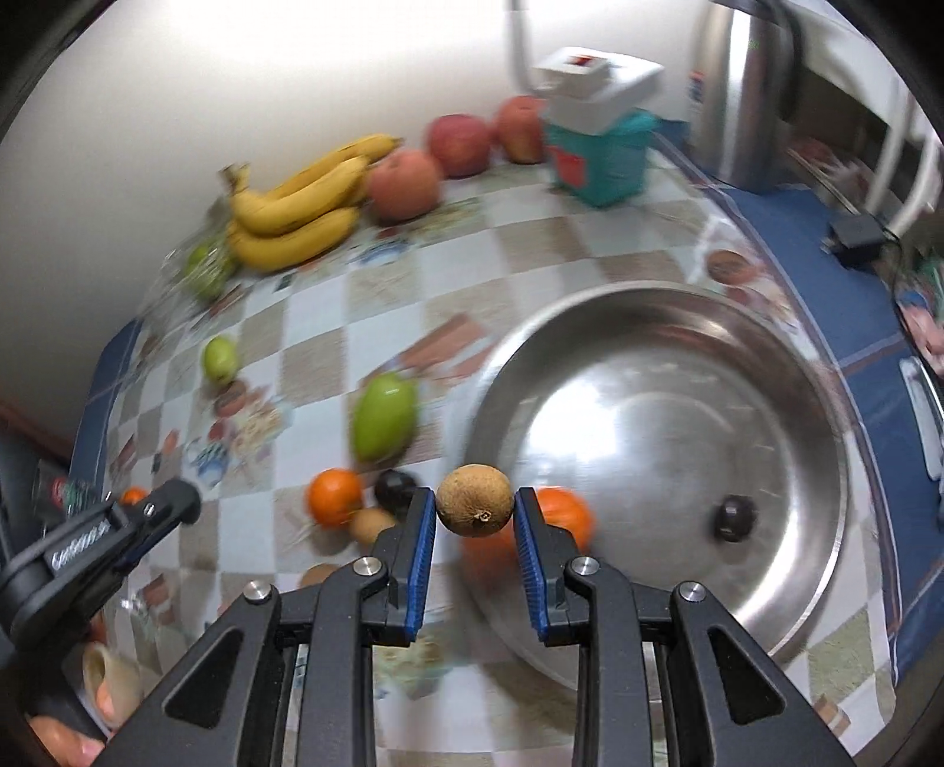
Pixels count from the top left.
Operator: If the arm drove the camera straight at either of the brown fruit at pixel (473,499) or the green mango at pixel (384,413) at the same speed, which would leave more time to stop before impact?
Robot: the green mango
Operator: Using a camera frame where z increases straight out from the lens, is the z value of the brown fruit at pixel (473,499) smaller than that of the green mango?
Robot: yes
